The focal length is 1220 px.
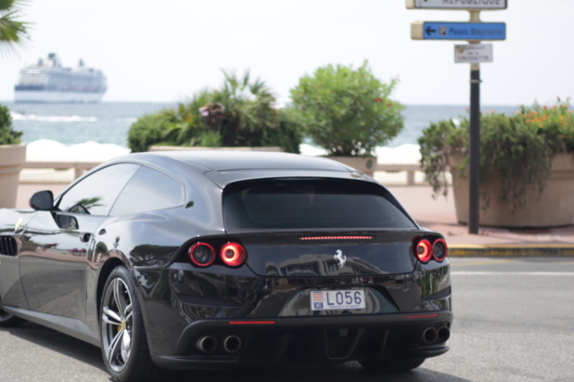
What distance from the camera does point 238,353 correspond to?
22.4 ft

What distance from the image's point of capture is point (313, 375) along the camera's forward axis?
7719 mm

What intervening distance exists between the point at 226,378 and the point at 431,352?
1.28 metres

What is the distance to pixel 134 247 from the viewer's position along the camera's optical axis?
23.7 ft

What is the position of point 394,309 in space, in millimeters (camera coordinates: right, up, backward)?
(625, -688, -7098)

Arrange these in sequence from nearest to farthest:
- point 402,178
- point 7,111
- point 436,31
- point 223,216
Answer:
point 223,216
point 436,31
point 7,111
point 402,178

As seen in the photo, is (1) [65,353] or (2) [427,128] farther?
(2) [427,128]

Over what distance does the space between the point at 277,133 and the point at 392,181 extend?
10.3 metres

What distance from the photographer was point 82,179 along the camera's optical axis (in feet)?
28.6

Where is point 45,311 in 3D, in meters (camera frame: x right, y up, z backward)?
(-1.69, -0.85, -8.48)

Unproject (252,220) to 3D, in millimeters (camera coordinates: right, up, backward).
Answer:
(-198, -169, -7041)

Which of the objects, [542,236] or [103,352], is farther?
[542,236]

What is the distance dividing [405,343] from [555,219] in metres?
11.6

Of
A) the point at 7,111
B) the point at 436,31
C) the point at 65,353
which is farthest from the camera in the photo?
the point at 7,111

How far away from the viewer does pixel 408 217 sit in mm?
7445

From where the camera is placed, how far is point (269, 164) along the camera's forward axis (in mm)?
7675

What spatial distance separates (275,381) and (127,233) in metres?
1.29

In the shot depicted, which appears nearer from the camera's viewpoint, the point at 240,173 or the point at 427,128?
the point at 240,173

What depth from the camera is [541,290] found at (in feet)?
39.8

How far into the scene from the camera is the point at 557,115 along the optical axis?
18.3 metres

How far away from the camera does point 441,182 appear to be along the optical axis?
1883 centimetres

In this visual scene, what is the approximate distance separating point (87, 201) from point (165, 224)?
4.50 ft

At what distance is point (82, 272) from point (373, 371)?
1.99m
